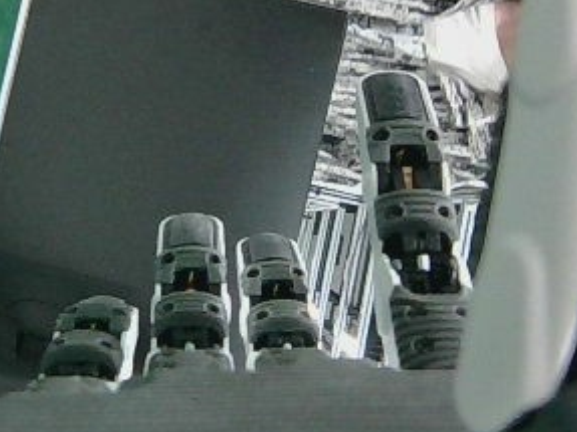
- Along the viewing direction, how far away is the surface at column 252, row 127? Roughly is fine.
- about 59 centimeters
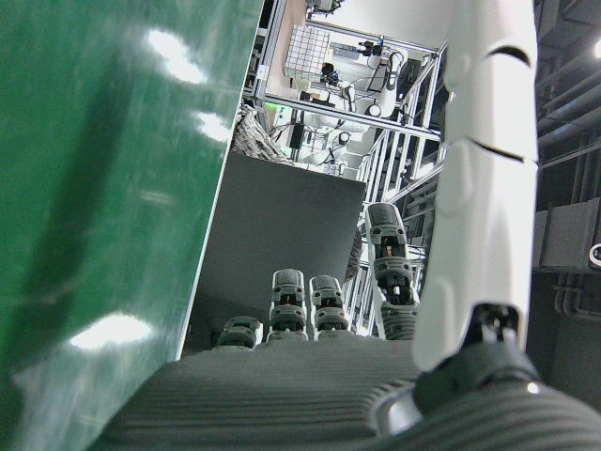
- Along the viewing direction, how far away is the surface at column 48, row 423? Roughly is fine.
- about 11 centimeters
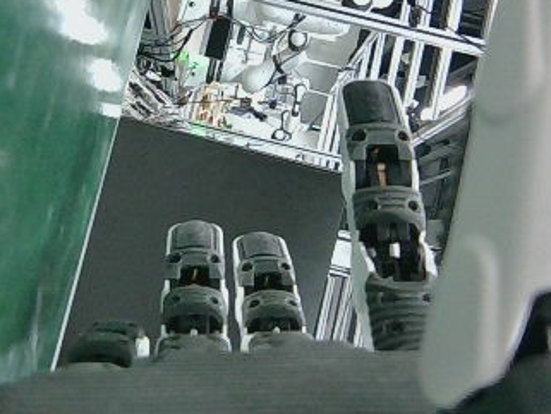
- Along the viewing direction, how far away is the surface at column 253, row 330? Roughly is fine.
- about 23 centimeters
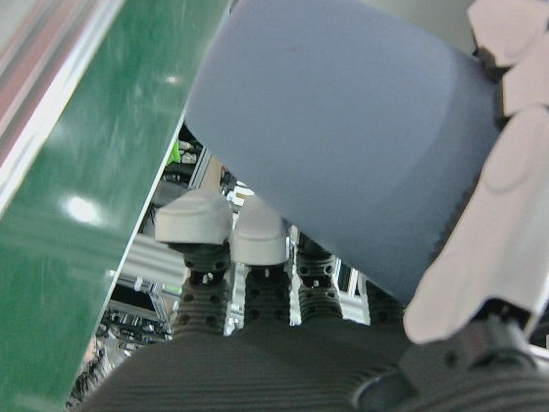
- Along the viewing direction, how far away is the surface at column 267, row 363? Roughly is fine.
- about 9 centimeters
